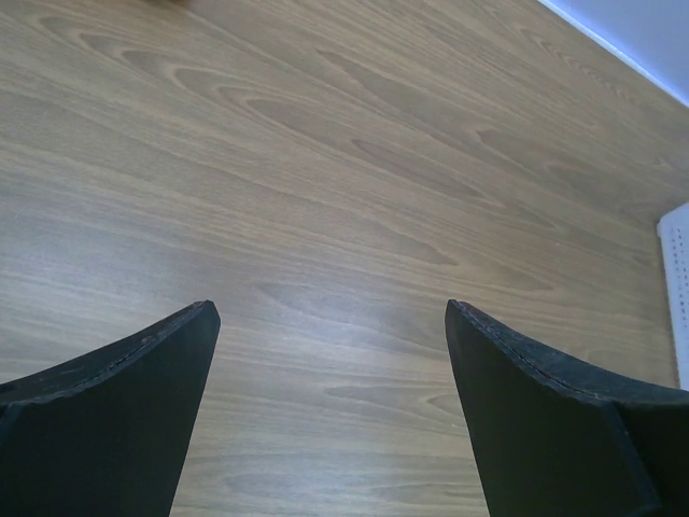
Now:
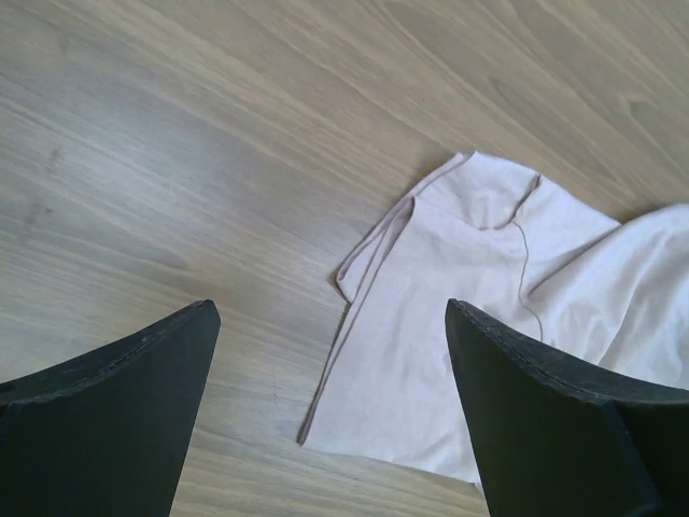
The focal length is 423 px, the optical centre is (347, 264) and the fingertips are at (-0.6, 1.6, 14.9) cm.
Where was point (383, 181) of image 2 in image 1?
[279, 245]
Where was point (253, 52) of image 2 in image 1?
[140, 166]
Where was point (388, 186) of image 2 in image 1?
[284, 248]
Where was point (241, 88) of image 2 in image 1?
[136, 197]
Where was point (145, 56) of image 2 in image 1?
[45, 190]
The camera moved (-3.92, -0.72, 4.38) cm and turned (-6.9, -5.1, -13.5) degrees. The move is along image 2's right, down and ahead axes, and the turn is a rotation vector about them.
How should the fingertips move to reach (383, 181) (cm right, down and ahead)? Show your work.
Match in image 1: (279, 245)
Lens distortion: small
Without the rotation = (279, 245) rotated by (6.9, 5.1, 13.5) degrees = (328, 183)
Parallax in x = 328 - 383 = -55 px
Pixels from centre = 328 - 347 = -19 px
Depth = (focal length · move right - pixels from centre · move ahead) / parallax = (423 · (-3.92) - (-19) · 4.38) / (-55) = (-1658.16 - (-83.22)) / (-55) = -1574.94 / (-55) = 28.6 cm
Right of the camera = (x - centre x) · depth / focal length = (383 - 347) · 28.6 / 423 = 2.4 cm
Down from the camera = (y - centre y) · depth / focal length = (181 - 264) · 28.6 / 423 = -5.6 cm
From the fingertips = (right, down, depth) - fingertips = (2.4, -5.6, 28.6) - (-0.6, 1.6, 14.9) = (3.0, -7.2, 13.7) cm
Between the fingers? no
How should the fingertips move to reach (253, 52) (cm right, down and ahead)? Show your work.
Match in image 1: (140, 166)
Lens distortion: small
Without the rotation = (140, 166) rotated by (6.9, 5.1, 13.5) degrees = (211, 73)
Parallax in x = 211 - 253 = -42 px
Pixels from centre = 211 - 347 = -136 px
Depth = (focal length · move right - pixels from centre · move ahead) / parallax = (423 · (-3.92) - (-136) · 4.38) / (-42) = (-1658.16 - (-595.68)) / (-42) = -1062.48 / (-42) = 25.3 cm
Right of the camera ≈ -5.7 cm
Down from the camera ≈ -12.9 cm
From the fingertips = (right, down, depth) - fingertips = (-5.7, -12.9, 25.3) - (-0.6, 1.6, 14.9) = (-5.1, -14.5, 10.4) cm
Between the fingers? no
